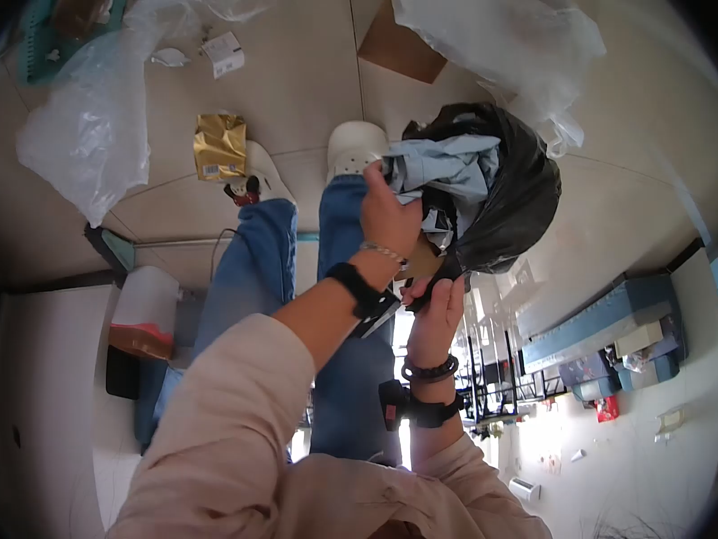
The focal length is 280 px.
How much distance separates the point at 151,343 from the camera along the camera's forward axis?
2.418 ft

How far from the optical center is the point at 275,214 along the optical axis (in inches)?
20.25

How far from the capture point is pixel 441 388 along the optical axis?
283mm

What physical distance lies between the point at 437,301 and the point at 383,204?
0.397ft

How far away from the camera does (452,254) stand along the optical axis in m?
0.293

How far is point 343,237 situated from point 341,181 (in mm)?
109

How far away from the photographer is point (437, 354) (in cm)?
28.4

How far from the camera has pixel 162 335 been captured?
2.579 feet

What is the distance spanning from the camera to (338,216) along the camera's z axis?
0.526 meters

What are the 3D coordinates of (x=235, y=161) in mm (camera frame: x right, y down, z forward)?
(-220, -195, 431)

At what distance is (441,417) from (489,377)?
3.768 m

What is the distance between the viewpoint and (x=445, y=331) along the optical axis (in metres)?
0.284

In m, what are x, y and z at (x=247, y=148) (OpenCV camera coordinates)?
(-0.202, -0.225, 0.442)

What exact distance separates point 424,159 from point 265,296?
1.086 feet

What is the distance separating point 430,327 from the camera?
0.289 metres

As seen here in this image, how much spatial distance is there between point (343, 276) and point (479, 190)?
0.201 meters

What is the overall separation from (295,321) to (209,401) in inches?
4.87

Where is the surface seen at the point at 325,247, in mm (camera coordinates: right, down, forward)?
(-65, -43, 528)
